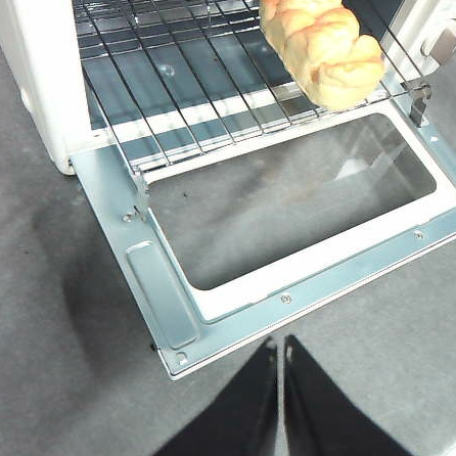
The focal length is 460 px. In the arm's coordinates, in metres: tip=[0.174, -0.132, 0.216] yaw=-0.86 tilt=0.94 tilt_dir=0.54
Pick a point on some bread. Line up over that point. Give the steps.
Bread: at (333, 63)
Spot straight below the gripper: (213, 453)
Error right in the image ≈ 0.053 m
Error up in the image ≈ 0.230 m
Image right, in the arm's axes = (cos(yaw), sin(yaw)) = (cos(-0.86), sin(-0.86)) = (0.652, -0.758)
Image up, in the arm's axes = (-sin(yaw), cos(yaw)) = (0.758, 0.652)
Move = error right × image right + error up × image up = 0.053 × (0.652, -0.758) + 0.230 × (0.758, 0.652) = (0.209, 0.110) m
Target = tip + move = (0.174, -0.132) + (0.209, 0.110) = (0.383, -0.022) m
Length of the move = √(0.209² + 0.110²) = 0.236 m
Lined up before the move (within 0.02 m)? 0.236 ≥ 0.02, so no
